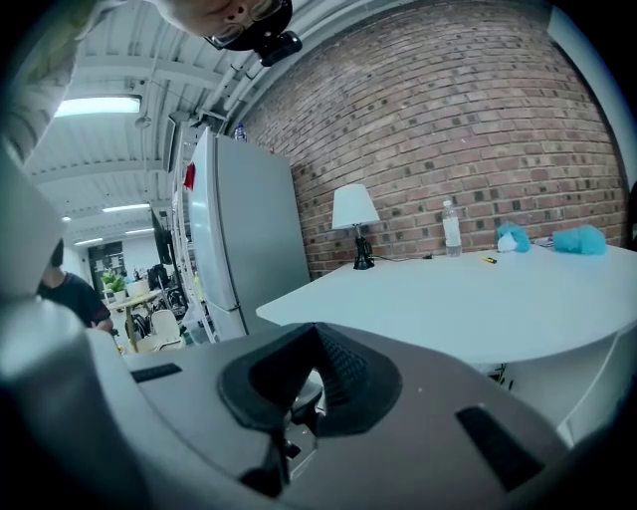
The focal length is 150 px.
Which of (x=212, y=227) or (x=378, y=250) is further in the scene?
(x=378, y=250)

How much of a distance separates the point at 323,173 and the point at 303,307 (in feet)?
2.53

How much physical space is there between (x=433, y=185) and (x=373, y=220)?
0.32 metres

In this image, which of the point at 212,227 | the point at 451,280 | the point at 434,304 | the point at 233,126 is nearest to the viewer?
the point at 434,304

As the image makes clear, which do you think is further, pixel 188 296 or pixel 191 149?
pixel 188 296

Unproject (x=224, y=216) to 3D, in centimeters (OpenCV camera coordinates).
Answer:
(-38.5, -14.4, 56.4)

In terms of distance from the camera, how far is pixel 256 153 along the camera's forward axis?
0.70 metres

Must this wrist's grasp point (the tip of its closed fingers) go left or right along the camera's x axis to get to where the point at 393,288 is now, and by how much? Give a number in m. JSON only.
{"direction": "right", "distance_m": 0.214}

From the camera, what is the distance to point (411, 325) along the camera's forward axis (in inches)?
8.39

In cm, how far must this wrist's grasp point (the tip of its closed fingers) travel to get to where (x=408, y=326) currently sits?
20.6

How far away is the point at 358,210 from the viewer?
56.1cm

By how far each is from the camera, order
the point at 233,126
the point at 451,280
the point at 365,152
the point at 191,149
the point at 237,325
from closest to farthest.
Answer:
the point at 451,280, the point at 237,325, the point at 365,152, the point at 191,149, the point at 233,126

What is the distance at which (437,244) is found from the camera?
0.55 m

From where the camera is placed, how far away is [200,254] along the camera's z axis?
27.01 inches

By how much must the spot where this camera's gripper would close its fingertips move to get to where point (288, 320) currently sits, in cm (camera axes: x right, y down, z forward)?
(-5.6, 9.9, 20.4)

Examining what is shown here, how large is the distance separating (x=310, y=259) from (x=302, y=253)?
0.11m

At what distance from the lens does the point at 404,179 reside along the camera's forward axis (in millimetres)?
591

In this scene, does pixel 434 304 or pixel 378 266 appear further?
pixel 378 266

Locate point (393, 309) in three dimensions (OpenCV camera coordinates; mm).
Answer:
(157, 119, 276)

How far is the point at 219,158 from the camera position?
542mm

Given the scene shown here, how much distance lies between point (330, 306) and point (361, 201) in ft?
1.39

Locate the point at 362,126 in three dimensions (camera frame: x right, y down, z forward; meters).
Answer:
(0.244, -0.661, 0.642)

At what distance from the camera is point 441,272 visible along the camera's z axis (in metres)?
0.38

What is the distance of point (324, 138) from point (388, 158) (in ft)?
1.37

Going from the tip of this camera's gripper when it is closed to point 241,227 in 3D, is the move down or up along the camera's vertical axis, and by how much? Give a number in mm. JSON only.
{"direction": "up", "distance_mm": 157}

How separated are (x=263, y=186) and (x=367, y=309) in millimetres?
743

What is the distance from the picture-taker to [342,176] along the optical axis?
2.544 feet
